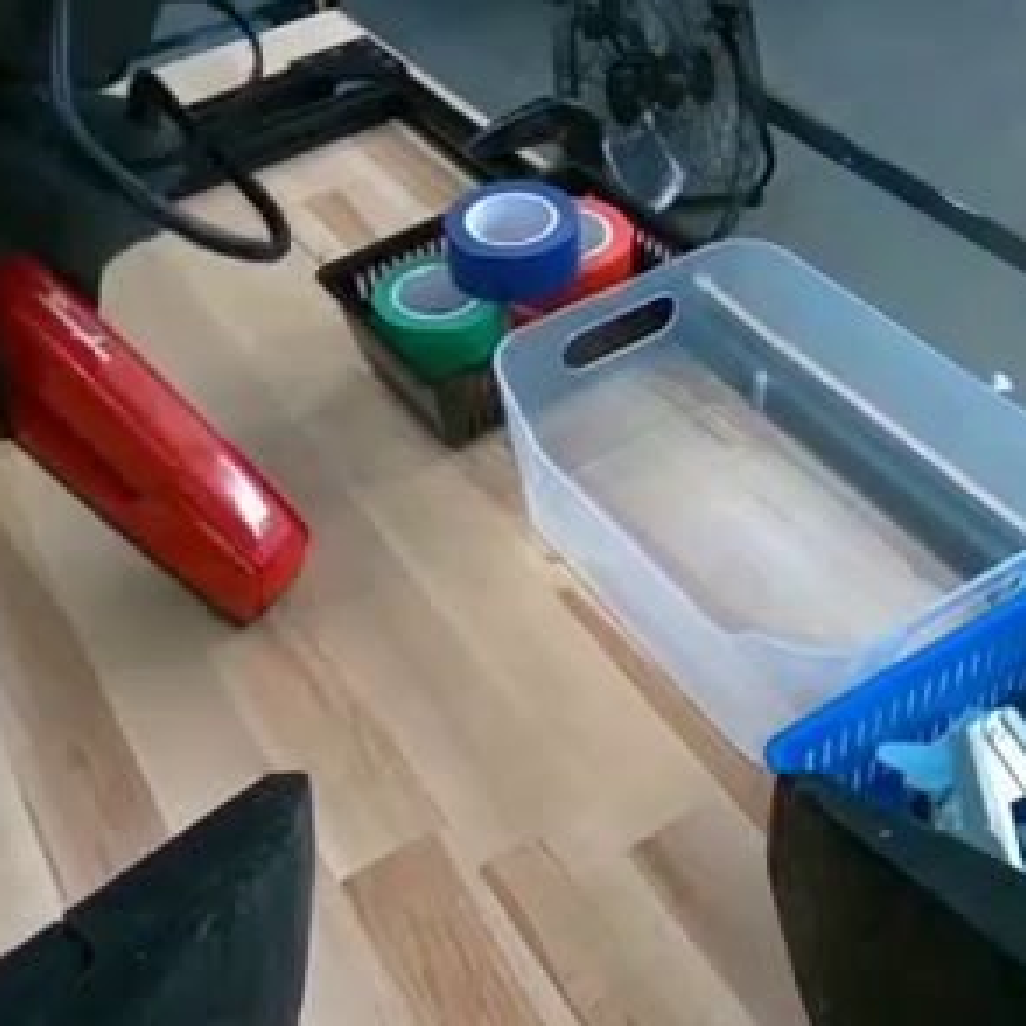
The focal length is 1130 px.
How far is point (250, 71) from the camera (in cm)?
79.5
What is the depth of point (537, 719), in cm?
43.3
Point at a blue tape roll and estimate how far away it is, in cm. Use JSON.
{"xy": [513, 222], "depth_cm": 52.4}
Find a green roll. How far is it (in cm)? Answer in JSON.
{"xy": [442, 327], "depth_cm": 50.9}
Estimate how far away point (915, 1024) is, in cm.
8.0
